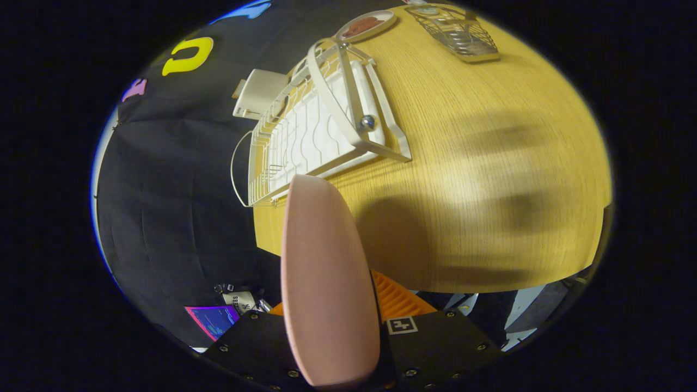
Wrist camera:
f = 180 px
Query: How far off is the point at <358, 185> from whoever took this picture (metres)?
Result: 0.256 m
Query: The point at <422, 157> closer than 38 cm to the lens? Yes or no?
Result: yes
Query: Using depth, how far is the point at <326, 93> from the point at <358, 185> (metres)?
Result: 0.161 m
